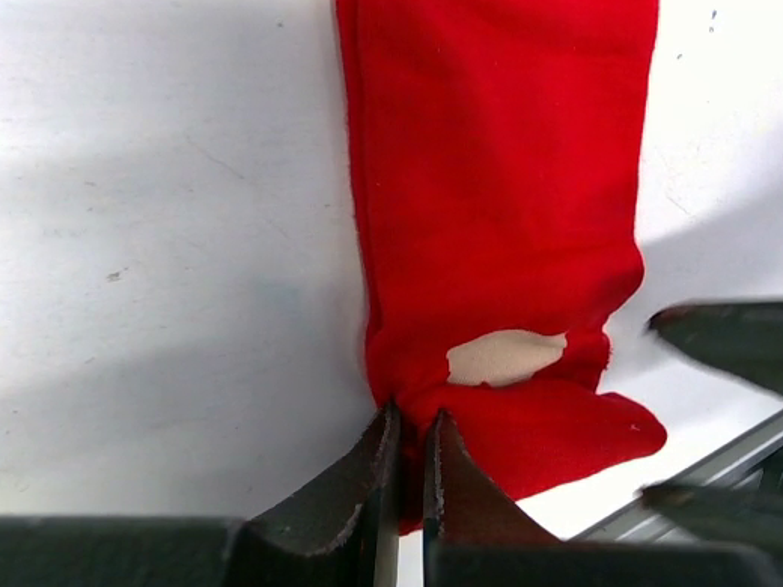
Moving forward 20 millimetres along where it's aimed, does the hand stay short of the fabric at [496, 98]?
yes
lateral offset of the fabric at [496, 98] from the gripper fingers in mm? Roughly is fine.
17 millimetres right or so.
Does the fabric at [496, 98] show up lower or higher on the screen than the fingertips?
In the shot, the fabric at [496, 98] appears higher than the fingertips.
